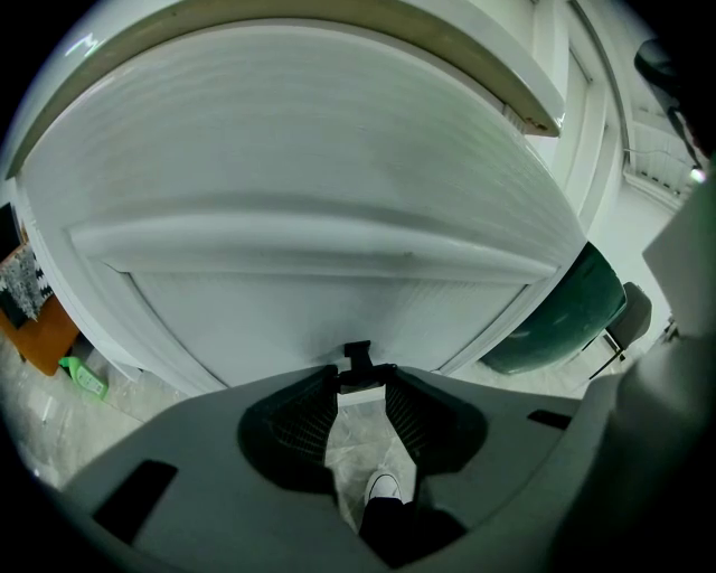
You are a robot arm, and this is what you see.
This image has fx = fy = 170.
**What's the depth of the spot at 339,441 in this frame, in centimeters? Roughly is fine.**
About 40 centimetres.

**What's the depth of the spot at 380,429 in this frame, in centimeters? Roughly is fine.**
About 44 centimetres.

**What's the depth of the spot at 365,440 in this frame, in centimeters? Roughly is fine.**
About 41 centimetres.

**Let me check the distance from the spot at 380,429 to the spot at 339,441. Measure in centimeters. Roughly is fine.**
It's about 14 centimetres.

